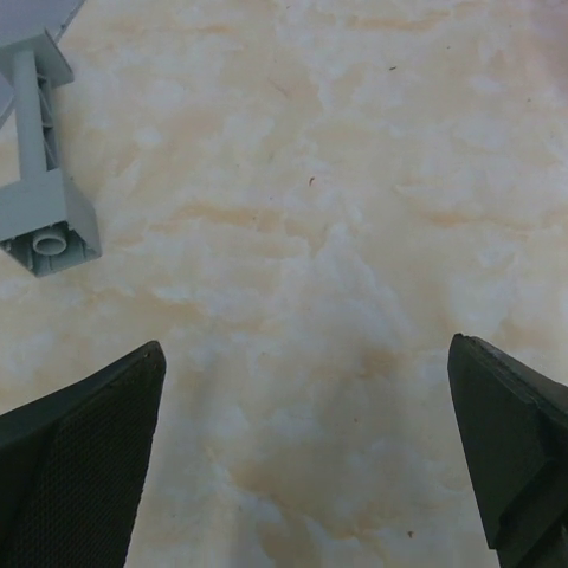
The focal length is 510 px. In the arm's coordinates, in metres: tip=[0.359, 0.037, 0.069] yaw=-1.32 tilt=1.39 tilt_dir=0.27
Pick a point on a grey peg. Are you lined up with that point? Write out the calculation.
Grey peg: pixel (45, 231)
Where the gripper would land if it went straight down: (326, 403)
Offset right in the picture ≈ -0.118 m
Offset up in the picture ≈ 0.068 m
Picture right, in the arm's axes = (cos(yaw), sin(yaw)) = (cos(-1.32), sin(-1.32)) = (0.248, -0.969)
Picture up, in the arm's axes = (-sin(yaw), cos(yaw)) = (0.969, 0.248)
Move = offset right × picture right + offset up × picture up = -0.118 × (0.248, -0.969) + 0.068 × (0.969, 0.248) = (0.037, 0.131) m
New position = tip + move = (0.359, 0.037) + (0.037, 0.131) = (0.396, 0.168) m
Length of the move = √(0.037² + 0.131²) = 0.136 m
Lined up (within 0.02 m)? 0.136 ≥ 0.02, so no
